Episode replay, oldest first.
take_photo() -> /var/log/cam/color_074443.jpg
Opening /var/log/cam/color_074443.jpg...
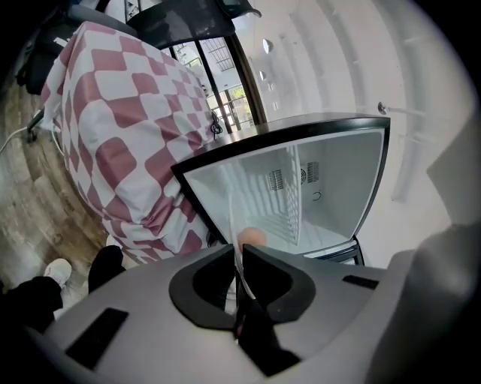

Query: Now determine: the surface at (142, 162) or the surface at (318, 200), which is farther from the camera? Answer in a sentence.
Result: Comparing how far the surface at (142, 162) and the surface at (318, 200) are from the camera, the farther is the surface at (318, 200).
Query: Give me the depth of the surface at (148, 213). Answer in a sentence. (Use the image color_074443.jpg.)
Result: The camera is separated from the surface at (148, 213) by 6.4 in.
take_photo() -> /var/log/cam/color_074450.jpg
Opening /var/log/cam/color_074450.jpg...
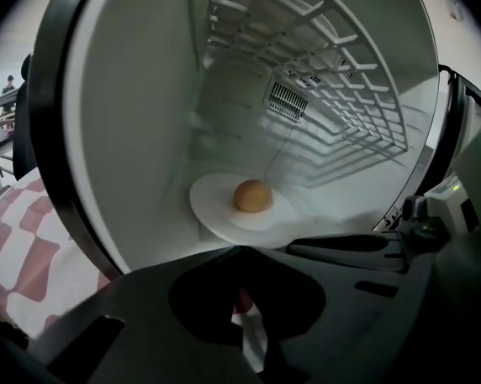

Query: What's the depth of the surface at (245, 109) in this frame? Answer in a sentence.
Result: The surface at (245, 109) lies at roughly 7.9 in from the camera.
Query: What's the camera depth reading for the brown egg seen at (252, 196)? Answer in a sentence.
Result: From the lens, the brown egg seen at (252, 196) is about 6.0 in away.
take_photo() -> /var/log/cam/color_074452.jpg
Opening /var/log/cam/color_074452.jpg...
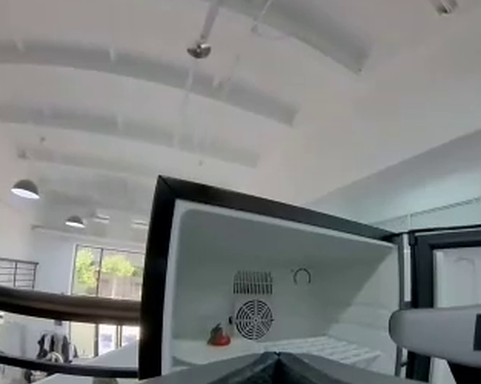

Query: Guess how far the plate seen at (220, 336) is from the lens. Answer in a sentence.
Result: From where the picture was taken, the plate seen at (220, 336) is about 13.5 in away.
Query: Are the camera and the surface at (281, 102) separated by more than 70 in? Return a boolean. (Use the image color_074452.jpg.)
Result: true
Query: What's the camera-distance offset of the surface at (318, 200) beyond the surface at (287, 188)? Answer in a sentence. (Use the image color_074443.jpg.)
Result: With the surface at (287, 188) set to zero depth, the surface at (318, 200) sits at 3.4 in.
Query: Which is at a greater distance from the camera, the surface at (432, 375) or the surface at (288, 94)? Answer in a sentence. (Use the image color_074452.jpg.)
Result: Ranking the surface at (432, 375) and the surface at (288, 94) by depth, the farther comes out as the surface at (288, 94).
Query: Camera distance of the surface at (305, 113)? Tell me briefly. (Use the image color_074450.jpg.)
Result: The depth of the surface at (305, 113) is 9.0 in.
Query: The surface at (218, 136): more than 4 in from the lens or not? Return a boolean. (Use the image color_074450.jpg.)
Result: true
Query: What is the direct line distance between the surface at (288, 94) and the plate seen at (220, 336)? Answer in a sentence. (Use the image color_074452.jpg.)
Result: As the crow flies, the surface at (288, 94) to the plate seen at (220, 336) is 137.5 in.
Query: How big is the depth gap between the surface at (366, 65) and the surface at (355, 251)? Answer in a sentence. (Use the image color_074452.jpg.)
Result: The camera's distance to the surface at (366, 65) is greater than its distance to the surface at (355, 251) by 85.3 in.
